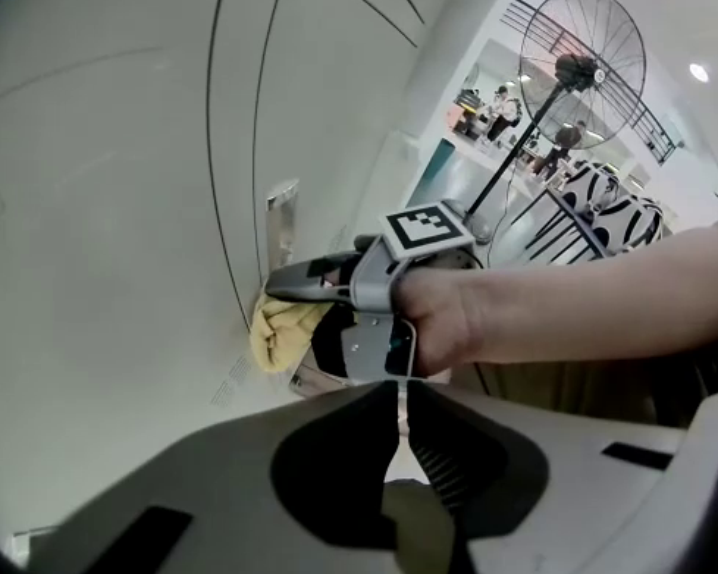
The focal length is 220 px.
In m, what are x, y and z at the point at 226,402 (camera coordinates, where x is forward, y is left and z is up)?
(0.250, 0.169, -0.144)

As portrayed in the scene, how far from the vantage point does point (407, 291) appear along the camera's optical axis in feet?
0.503

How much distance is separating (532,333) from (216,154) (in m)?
0.213

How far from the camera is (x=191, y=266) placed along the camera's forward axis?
11.9 centimetres

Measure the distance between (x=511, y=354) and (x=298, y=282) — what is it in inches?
7.05

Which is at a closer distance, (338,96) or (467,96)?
(338,96)

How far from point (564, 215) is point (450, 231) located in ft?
5.543

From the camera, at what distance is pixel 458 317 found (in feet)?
0.442

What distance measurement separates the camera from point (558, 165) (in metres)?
2.691

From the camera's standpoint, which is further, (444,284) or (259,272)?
(259,272)

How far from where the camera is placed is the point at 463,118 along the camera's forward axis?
3.210 metres

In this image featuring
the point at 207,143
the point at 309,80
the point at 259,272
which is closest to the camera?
the point at 207,143

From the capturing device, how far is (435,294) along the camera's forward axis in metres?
0.146

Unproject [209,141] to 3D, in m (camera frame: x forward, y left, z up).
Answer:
(0.086, 0.074, 0.067)

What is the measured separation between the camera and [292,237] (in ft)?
0.776

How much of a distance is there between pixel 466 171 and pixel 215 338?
2582 mm

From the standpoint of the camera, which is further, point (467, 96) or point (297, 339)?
point (467, 96)

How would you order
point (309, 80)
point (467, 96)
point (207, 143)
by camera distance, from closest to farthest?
point (207, 143) → point (309, 80) → point (467, 96)

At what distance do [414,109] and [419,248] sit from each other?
0.327 m

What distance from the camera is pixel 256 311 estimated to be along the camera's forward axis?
0.711 ft

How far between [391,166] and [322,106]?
25.3 centimetres

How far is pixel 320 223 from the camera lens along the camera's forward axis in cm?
29.9

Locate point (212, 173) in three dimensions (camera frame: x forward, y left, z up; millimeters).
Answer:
(100, 78, 57)
